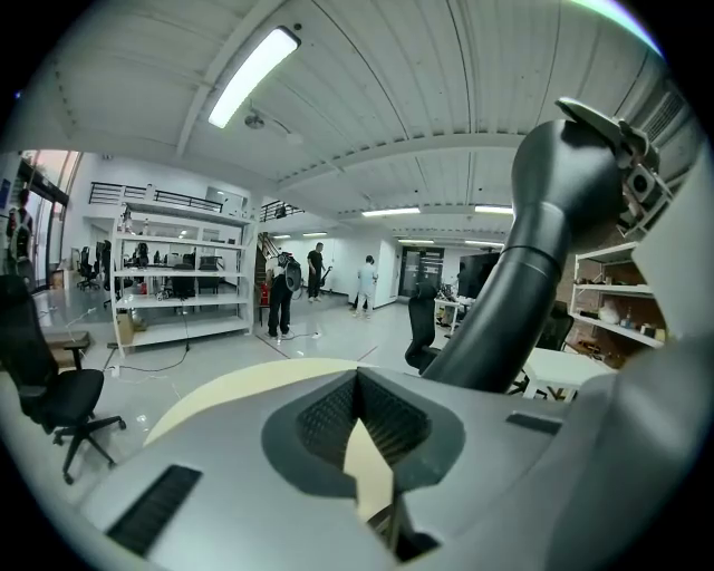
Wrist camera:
Ranking point (416, 230) and point (420, 152) by distance from the camera, which comes out farther? Return JSON.
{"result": "point (416, 230)"}
Ranking point (245, 361) and point (468, 306) by distance from the camera, which comes out farther? Return JSON.
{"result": "point (468, 306)"}
Ranking point (396, 261) and point (431, 318) by distance from the camera, which comes out farther? Return JSON.
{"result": "point (396, 261)"}
For this image, determine the depth of point (380, 213). Give it in m. Return JSON.
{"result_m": 3.30}
